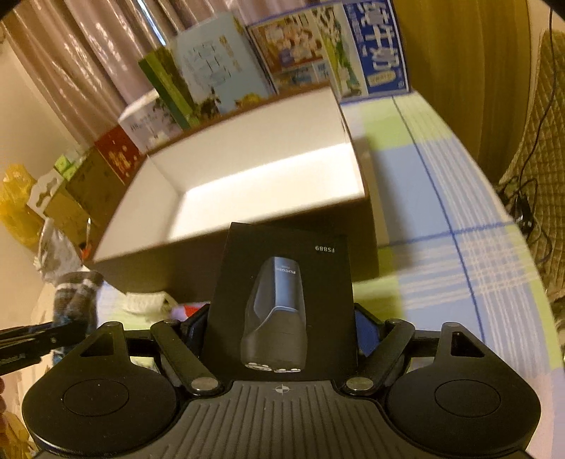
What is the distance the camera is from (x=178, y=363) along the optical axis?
6.5cm

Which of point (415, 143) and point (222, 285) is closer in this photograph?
point (222, 285)

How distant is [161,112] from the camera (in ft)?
1.534

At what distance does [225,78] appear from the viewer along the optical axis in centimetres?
42.0

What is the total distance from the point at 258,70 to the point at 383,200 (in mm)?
337

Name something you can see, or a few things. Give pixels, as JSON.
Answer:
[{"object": "black shaver package", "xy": [283, 268]}]

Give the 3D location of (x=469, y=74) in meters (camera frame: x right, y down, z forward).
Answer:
(0.481, -0.434, 0.439)

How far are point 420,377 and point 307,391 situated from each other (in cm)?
3.0

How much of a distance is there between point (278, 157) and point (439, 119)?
0.295 m

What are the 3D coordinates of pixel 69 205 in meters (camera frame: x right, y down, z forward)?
(-0.994, -0.180, 0.934)

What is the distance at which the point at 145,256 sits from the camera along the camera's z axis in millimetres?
242

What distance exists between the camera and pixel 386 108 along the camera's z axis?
16.93 inches

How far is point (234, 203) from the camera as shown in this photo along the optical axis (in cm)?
41.2

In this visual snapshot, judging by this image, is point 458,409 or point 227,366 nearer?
point 458,409

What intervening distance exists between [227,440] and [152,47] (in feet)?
5.261

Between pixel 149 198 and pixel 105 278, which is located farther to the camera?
pixel 149 198

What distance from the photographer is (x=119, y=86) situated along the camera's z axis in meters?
1.136

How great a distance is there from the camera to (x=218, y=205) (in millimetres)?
426
